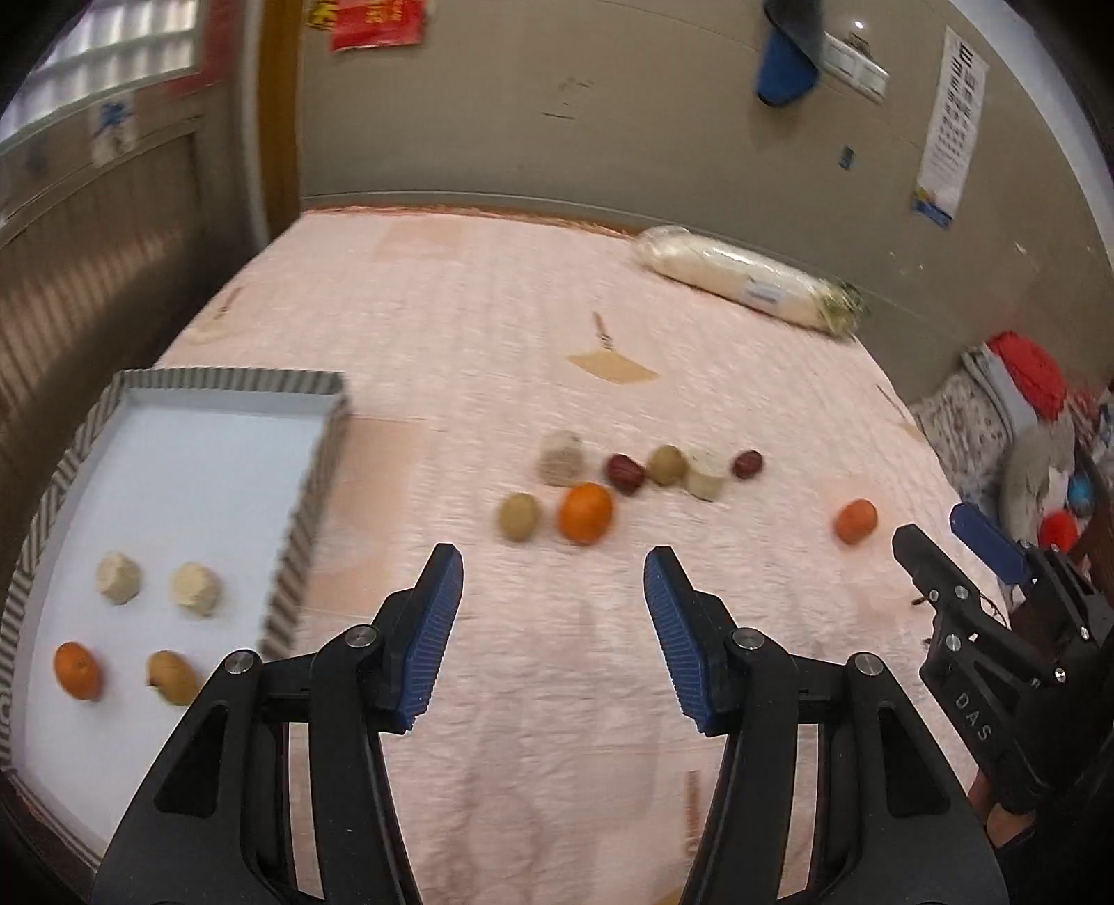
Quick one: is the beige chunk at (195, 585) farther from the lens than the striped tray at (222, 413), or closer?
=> closer
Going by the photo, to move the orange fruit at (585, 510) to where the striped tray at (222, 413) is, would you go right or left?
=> left
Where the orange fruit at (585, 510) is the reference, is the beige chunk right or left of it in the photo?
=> left
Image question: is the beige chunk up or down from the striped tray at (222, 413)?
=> down
